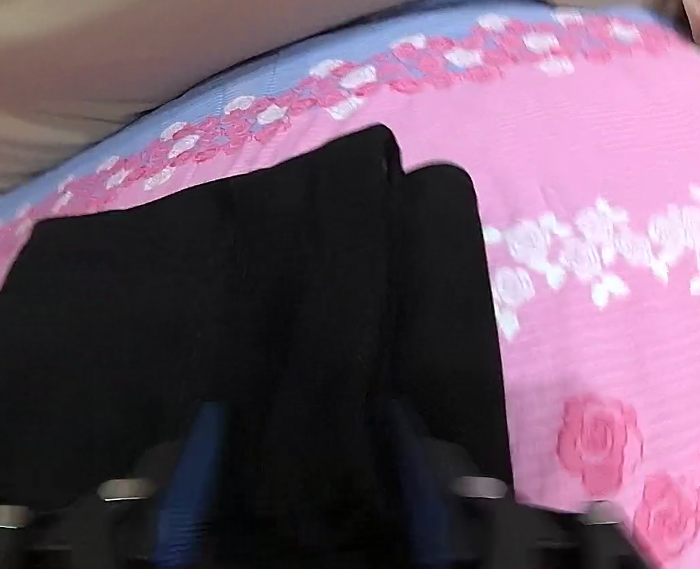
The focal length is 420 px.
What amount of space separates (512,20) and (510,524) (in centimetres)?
48.0

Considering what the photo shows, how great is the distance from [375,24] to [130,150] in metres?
0.341

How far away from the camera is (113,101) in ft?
1.510

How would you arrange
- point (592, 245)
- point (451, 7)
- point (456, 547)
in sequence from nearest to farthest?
point (456, 547) < point (592, 245) < point (451, 7)

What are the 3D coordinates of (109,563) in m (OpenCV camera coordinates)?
(-0.039, 0.047, 0.050)

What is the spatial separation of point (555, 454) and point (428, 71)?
33.2cm

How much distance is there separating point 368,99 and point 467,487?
33.1 centimetres

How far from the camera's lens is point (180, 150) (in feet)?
1.313

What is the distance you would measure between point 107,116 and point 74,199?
0.148m

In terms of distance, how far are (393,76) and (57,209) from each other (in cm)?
42.7

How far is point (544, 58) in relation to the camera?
1.051ft

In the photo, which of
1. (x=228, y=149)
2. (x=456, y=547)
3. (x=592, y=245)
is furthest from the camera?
(x=228, y=149)

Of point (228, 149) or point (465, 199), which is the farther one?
point (228, 149)

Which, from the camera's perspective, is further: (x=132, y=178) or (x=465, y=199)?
(x=132, y=178)

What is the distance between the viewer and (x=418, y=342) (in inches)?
6.27

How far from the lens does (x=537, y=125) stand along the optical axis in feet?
0.858

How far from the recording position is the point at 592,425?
0.137 metres

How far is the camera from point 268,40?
0.428 m

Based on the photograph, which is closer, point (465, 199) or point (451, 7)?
point (465, 199)

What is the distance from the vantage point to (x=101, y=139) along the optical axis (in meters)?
0.522

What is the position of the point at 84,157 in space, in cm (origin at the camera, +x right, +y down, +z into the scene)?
(-38.6, -19.5, 51.4)

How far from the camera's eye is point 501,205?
0.730ft

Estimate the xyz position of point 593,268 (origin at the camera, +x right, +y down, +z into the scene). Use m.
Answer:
(0.120, -0.009, 0.181)
